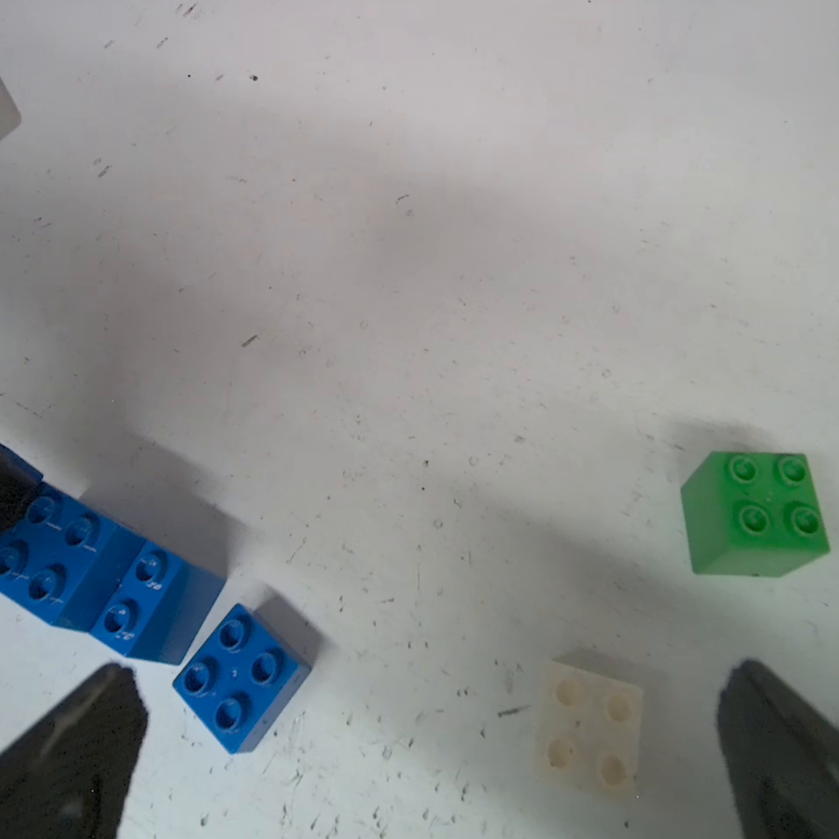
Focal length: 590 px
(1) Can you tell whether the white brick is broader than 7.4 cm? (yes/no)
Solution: no
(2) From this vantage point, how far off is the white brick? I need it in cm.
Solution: 18 cm
